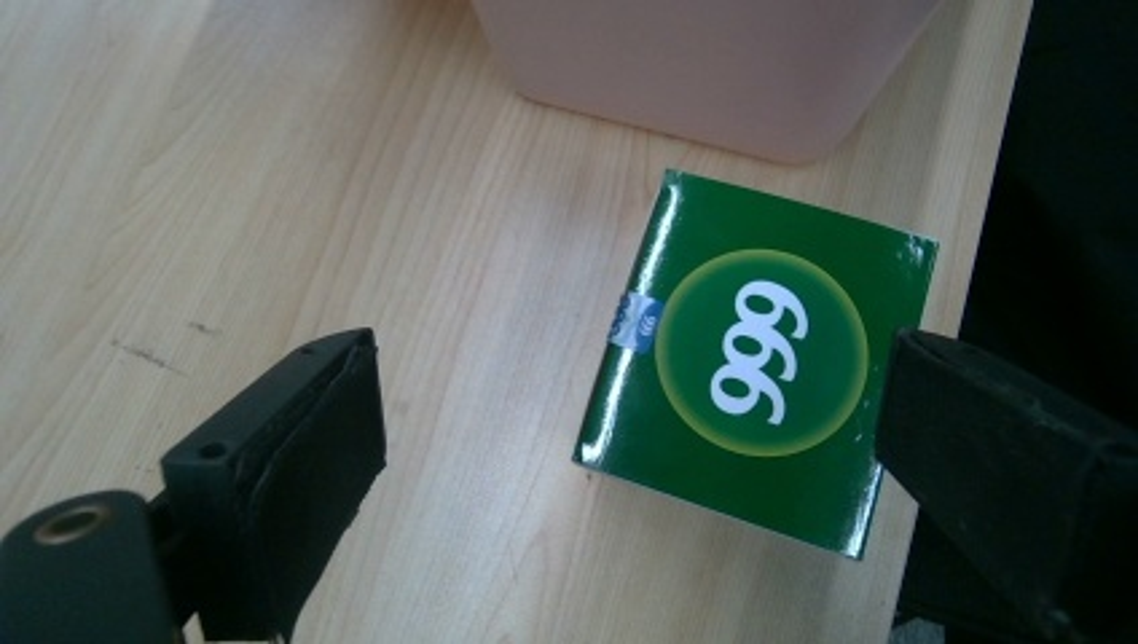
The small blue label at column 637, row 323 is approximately 1.1cm in width.
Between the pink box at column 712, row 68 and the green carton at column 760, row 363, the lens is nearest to the green carton.
